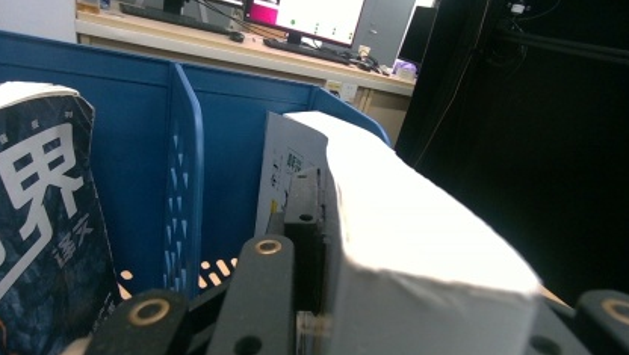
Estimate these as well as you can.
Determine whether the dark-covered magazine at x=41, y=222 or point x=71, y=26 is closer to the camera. dark-covered magazine at x=41, y=222
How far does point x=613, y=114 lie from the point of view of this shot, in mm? 1057
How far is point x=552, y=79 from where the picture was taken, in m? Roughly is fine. 1.22
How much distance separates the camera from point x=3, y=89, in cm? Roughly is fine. 12
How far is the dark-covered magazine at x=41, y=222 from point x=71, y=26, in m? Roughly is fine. 1.22
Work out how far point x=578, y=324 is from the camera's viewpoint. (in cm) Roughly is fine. 6
